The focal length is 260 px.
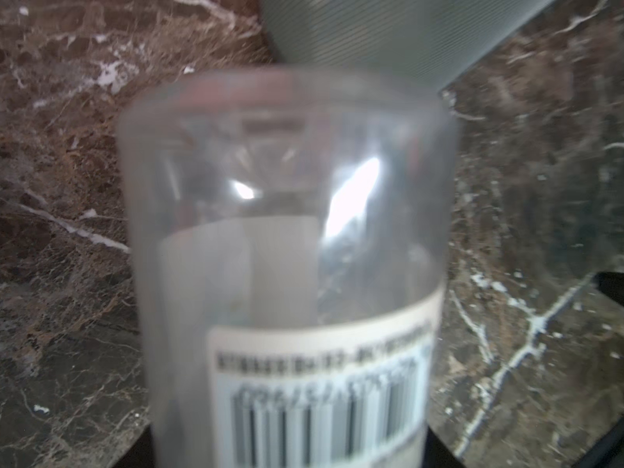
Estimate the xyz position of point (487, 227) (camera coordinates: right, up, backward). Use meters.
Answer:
(0.179, 0.007, -0.292)

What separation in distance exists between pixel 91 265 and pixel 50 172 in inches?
2.94

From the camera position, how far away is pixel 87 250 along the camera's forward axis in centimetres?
18.0

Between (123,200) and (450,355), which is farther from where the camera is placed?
(450,355)

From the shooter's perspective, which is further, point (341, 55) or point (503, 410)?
point (503, 410)

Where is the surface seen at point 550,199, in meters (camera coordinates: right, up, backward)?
(0.264, 0.037, -0.324)

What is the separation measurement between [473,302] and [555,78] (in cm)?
30.2

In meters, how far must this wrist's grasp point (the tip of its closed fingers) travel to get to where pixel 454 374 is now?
0.221

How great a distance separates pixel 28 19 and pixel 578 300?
1.891 feet

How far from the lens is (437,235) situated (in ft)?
0.896

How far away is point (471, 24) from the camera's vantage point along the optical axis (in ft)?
0.567

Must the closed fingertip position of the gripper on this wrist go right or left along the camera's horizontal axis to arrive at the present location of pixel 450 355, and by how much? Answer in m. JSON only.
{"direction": "right", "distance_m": 0.134}

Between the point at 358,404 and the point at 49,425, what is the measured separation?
0.215 m

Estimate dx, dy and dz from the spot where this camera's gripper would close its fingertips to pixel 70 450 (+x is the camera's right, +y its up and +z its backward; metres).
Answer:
(-0.149, -0.086, -0.066)

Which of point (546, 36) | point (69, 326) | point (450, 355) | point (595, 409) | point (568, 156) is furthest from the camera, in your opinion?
point (546, 36)

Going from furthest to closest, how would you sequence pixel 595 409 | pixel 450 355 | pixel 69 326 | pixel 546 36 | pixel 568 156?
1. pixel 546 36
2. pixel 568 156
3. pixel 595 409
4. pixel 450 355
5. pixel 69 326

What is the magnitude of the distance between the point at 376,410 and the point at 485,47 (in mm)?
231

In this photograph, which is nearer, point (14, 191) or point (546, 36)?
point (14, 191)

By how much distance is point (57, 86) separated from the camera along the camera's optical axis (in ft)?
0.619

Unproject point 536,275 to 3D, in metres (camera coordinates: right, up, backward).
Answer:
(0.229, -0.040, -0.299)

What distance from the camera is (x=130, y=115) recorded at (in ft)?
0.664

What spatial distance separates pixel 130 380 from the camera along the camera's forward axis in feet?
0.581

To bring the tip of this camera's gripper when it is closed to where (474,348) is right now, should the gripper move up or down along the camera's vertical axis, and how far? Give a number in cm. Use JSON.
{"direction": "down", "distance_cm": 5.1}

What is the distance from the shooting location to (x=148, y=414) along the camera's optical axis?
0.178 metres

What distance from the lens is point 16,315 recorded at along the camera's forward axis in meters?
0.161

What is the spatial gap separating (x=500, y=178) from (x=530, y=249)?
0.076 meters

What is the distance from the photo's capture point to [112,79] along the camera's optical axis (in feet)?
0.663
